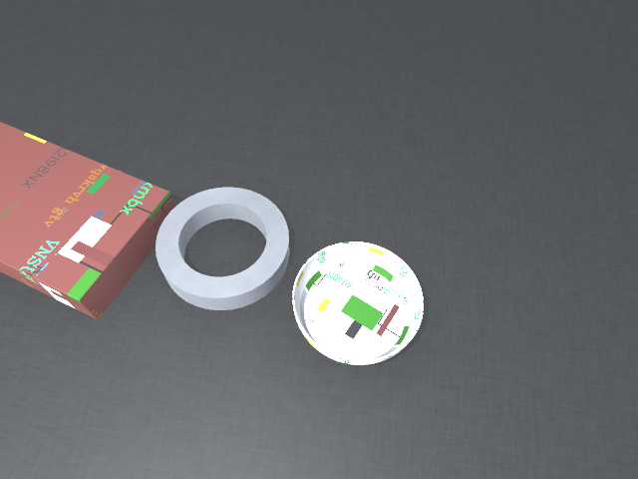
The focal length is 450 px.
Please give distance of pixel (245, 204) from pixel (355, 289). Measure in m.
0.126

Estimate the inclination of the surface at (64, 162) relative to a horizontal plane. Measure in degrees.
0

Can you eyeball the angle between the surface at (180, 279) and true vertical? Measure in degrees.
89

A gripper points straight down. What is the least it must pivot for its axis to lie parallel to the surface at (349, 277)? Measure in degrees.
90

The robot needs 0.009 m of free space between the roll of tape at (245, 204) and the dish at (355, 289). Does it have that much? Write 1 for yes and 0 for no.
1

